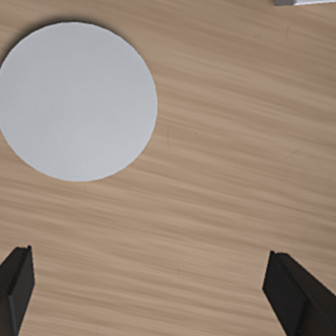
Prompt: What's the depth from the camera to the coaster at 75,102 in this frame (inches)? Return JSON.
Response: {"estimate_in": 7.7}

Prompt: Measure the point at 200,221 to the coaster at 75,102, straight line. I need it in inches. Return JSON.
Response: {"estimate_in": 5.0}

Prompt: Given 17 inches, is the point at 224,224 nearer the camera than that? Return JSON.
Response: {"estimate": true}

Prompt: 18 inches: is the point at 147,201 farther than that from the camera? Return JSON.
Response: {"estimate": false}

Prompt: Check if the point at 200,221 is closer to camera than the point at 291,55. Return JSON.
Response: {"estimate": false}

